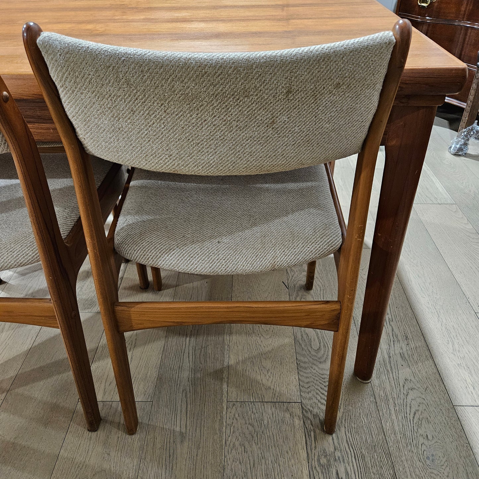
Query: What depth does the camera see the chair seat cushion located at (228, 220) at? Reply in plain English.
Result: I'd estimate 116.0 cm.
Query: Estimate depth: the wooden dining chair located at (221, 172). Reply in plain English.
Result: Looks like 97.1 cm.
Query: Estimate the distance between the camera and the table leg located at (390, 224). Reply in plain English.
Result: Estimated at 117.0 cm.
Query: Now find how far the wooden dining chair located at (221, 172) is from the chair seat cushion located at (228, 220). Reply in plain English.
Result: It comes to 20.0 cm.
Query: What distance is point (105, 151) from the camera at? Reply in plain English.
Result: I'd say 96.6 cm.
Query: Need depth of point (191, 227) from the camera. Reply in plain English.
Result: I'd estimate 114.4 cm.
Query: How far is point (382, 379) from where the picture was taken? Reply in plain English.
Result: Roughly 139.7 cm.
